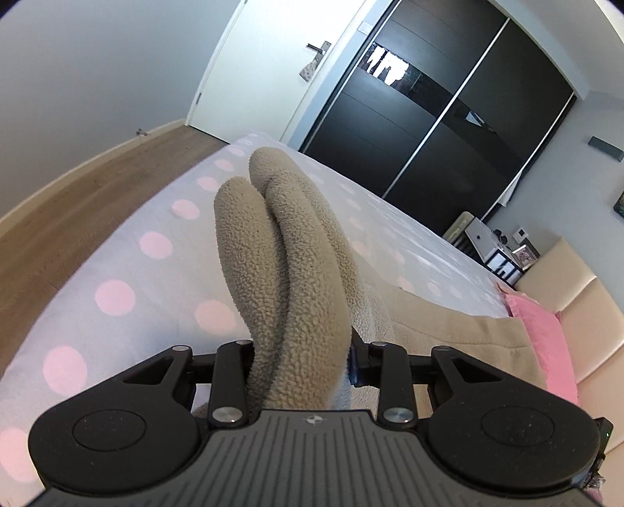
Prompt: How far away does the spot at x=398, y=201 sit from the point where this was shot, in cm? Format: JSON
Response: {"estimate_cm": 232.6}

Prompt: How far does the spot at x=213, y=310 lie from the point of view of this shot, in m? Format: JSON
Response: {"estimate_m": 0.479}

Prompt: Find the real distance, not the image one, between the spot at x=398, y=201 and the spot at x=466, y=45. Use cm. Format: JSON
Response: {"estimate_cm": 145.1}

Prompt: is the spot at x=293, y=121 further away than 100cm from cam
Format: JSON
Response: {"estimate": true}

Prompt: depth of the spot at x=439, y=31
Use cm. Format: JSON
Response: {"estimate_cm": 150.3}

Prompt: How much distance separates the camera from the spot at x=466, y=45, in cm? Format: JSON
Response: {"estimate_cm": 152.7}

